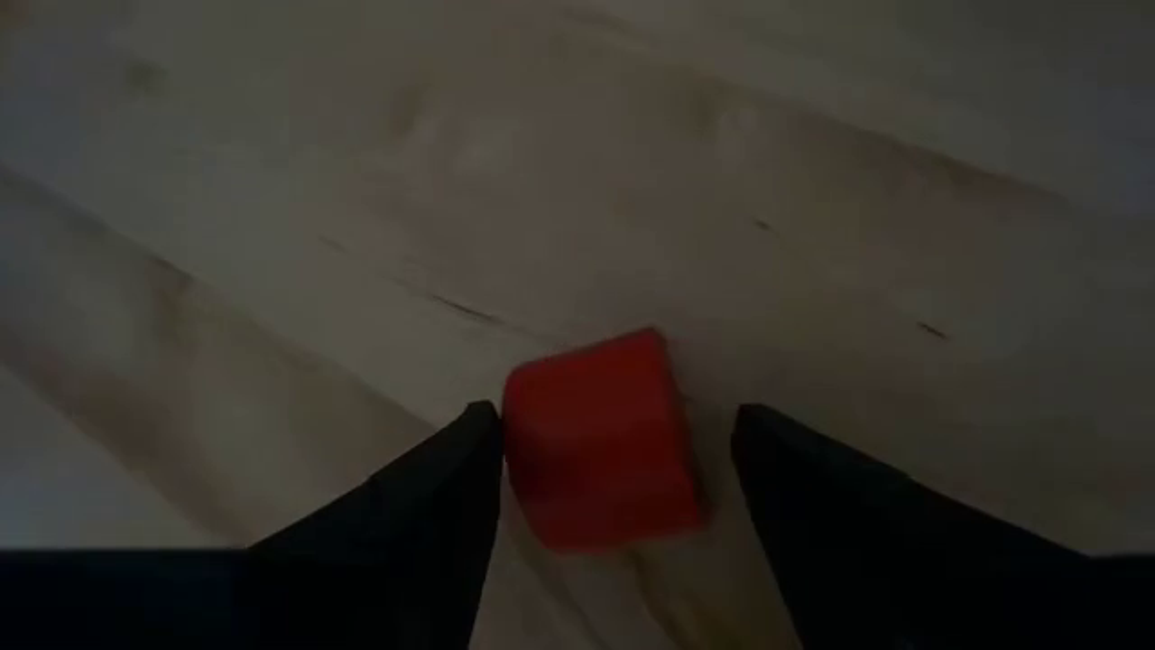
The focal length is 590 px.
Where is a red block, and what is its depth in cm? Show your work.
Position in the image: (591, 408)
Endpoints: (575, 351), (619, 545)
Apparent span = sqrt((619 - 575)^2 + (545 - 351)^2) = 199 px
Physical span ≈ 3.5 cm
Distance from the camera = focal length * physical span / apparent span = 590 * 3.5 / 199 = 10.4 cm
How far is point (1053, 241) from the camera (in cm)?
9.6
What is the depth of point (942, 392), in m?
0.098
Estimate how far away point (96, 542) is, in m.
0.146
